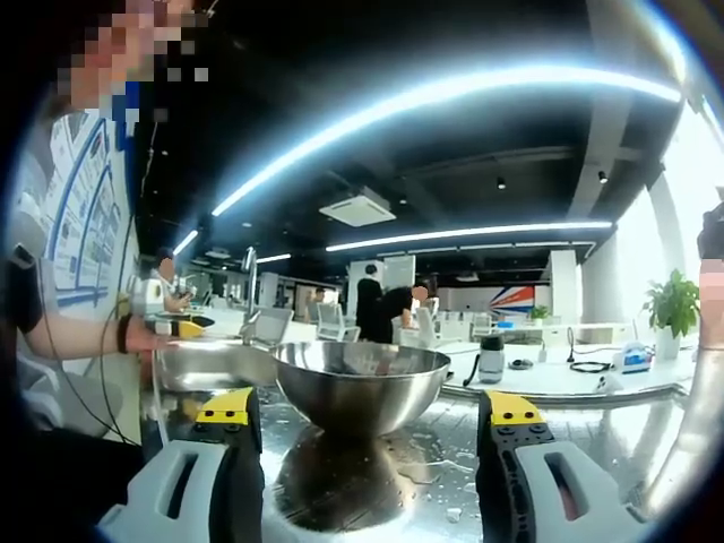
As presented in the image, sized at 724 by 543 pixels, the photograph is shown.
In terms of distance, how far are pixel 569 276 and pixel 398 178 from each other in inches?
158.17

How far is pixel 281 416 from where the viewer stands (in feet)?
0.812

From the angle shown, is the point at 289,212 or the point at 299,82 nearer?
the point at 299,82

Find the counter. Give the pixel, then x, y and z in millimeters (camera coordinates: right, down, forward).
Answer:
[453, 453], at (78, 171, 180)

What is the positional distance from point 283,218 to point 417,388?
4.427 metres

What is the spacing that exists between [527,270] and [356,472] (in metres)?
5.680

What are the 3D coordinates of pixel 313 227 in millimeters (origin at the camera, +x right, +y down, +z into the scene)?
(-1148, -988, 4447)

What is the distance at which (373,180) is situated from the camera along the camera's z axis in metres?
2.978

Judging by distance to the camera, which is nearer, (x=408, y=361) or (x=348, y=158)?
(x=408, y=361)

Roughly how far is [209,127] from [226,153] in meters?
0.508

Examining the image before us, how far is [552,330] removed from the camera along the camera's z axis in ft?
8.605

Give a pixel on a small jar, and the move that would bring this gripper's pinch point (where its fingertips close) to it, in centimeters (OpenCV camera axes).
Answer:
(490, 360), offset (29.7, 15.9, 42.6)

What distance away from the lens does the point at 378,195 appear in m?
3.325

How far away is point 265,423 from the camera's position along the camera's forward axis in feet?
0.724

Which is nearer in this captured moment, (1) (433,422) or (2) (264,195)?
(1) (433,422)

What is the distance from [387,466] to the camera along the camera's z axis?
0.164 m

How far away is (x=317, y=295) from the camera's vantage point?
5.380 m

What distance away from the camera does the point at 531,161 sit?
211.3cm

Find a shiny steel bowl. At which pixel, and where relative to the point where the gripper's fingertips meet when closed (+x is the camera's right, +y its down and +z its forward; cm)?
(360, 388), offset (-2.1, 2.8, 4.1)

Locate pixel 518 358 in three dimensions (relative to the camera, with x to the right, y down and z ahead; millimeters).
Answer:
(600, 326, 821)
